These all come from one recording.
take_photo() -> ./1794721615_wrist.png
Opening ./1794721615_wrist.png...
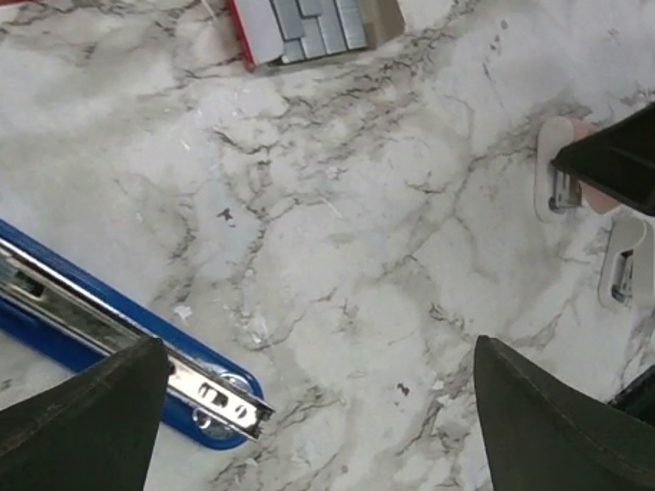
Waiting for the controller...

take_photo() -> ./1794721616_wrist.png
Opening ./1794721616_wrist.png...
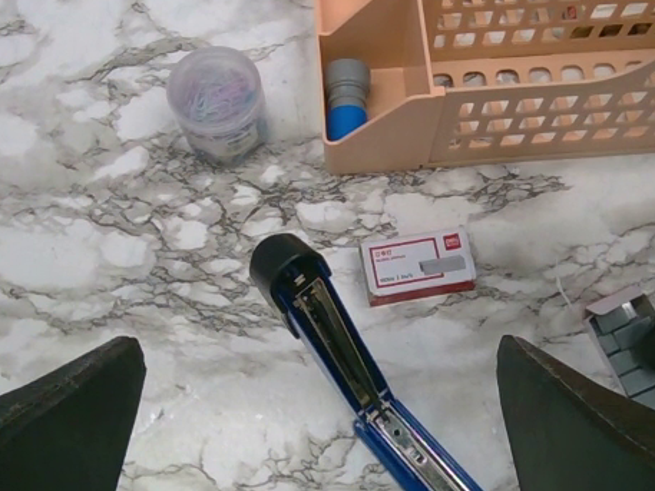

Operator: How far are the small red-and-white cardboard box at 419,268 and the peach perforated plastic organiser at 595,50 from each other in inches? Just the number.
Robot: 8.5
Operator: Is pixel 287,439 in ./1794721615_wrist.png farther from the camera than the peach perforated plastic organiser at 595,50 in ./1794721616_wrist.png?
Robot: Nope.
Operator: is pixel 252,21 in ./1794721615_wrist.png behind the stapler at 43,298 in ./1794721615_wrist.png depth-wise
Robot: Yep.
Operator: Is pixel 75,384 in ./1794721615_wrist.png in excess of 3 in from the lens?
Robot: Yep.
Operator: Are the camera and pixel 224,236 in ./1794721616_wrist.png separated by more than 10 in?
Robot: Yep.
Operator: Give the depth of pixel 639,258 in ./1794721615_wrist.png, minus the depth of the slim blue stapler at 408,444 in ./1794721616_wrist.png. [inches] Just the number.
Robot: 3.4
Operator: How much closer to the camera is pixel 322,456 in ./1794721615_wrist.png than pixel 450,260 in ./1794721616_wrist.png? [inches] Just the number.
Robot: 3.3
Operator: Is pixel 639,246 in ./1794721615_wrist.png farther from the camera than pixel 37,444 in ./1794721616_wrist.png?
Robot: Yep.
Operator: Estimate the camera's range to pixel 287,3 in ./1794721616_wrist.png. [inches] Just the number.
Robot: 18.8
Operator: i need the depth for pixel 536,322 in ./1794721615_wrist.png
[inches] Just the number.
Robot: 15.7
